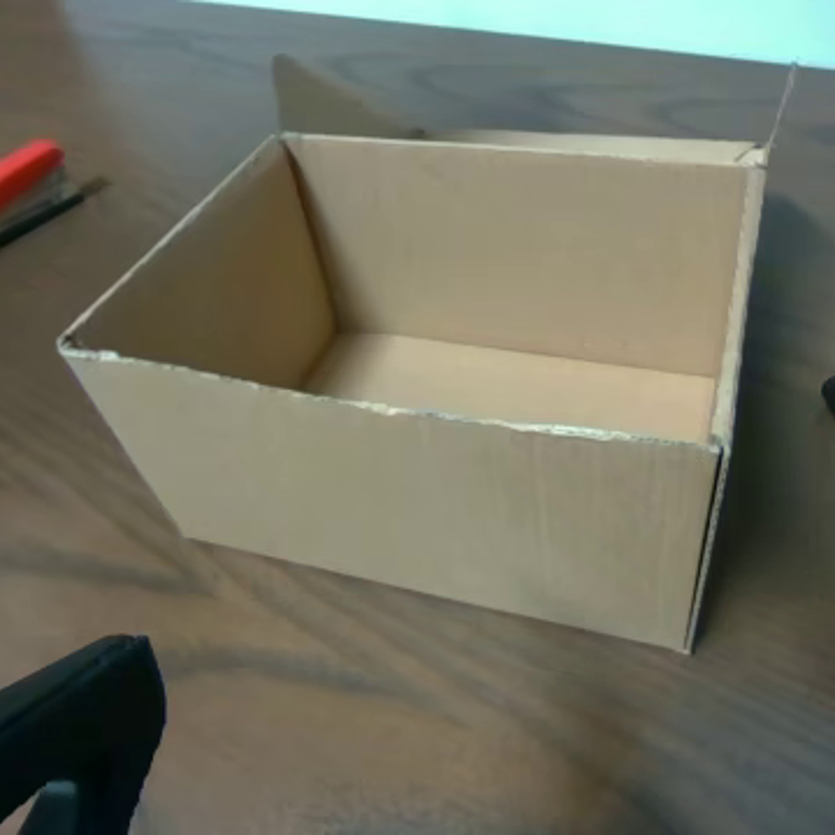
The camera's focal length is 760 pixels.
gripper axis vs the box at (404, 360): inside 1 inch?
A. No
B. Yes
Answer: A
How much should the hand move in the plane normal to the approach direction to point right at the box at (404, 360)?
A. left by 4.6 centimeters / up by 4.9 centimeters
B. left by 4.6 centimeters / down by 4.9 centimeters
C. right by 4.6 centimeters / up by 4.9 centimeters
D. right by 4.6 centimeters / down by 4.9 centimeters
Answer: B
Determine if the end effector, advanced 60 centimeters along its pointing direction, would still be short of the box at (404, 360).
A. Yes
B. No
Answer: B
